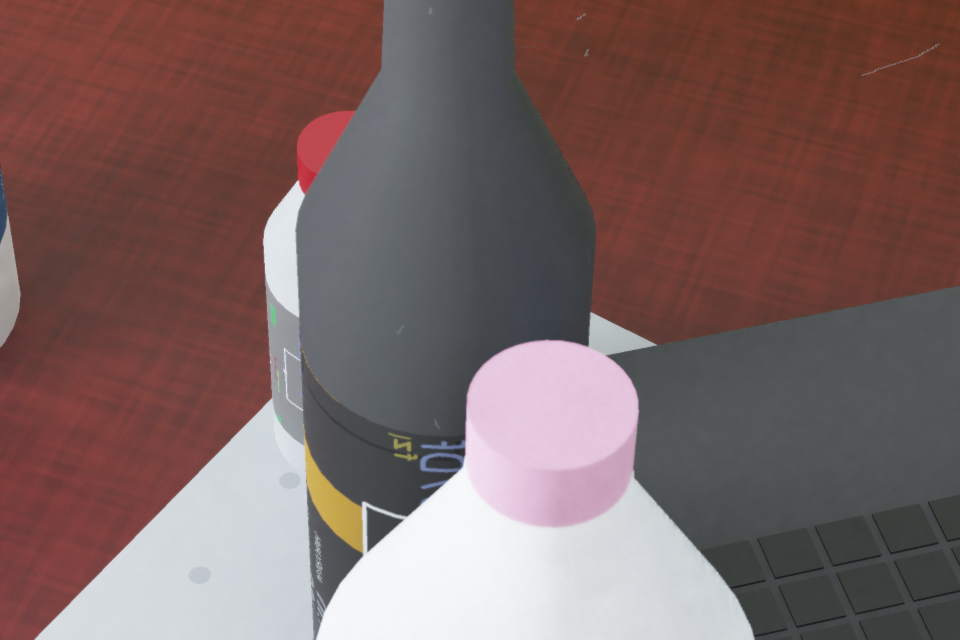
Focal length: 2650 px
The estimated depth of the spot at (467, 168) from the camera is 24.6 inches.
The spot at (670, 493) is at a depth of 32.9 inches.
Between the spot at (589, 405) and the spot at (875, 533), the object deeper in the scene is the spot at (875, 533).
